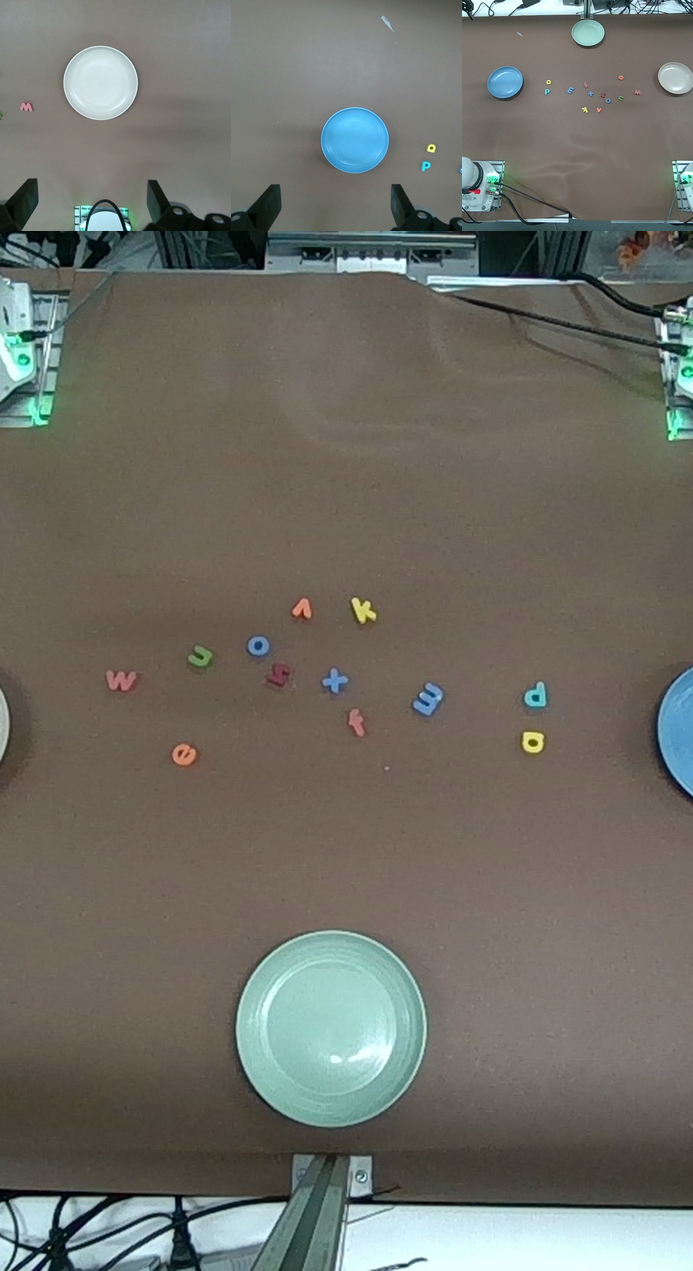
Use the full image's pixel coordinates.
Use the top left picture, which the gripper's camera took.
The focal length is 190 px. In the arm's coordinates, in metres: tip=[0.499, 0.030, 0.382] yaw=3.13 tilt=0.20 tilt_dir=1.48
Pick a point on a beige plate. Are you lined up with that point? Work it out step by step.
Beige plate: pixel (100, 82)
Going straight down, the gripper lands at: (103, 95)
Offset right in the picture ≈ -0.008 m
Offset up in the picture ≈ 0.037 m
Picture right, in the arm's axes = (cos(yaw), sin(yaw)) = (cos(3.13), sin(3.13)) = (-1.000, 0.012)
Picture up, in the arm's axes = (-sin(yaw), cos(yaw)) = (-0.012, -1.000)
Move = offset right × picture right + offset up × picture up = -0.008 × (-1.000, 0.012) + 0.037 × (-0.012, -1.000) = (0.008, -0.037) m
Target = tip + move = (0.499, 0.030) + (0.008, -0.037) = (0.507, -0.007) m
Length of the move = √(0.008² + (-0.037)²) = 0.038 m
Lined up (within 0.02 m)? 0.038 ≥ 0.02, so no
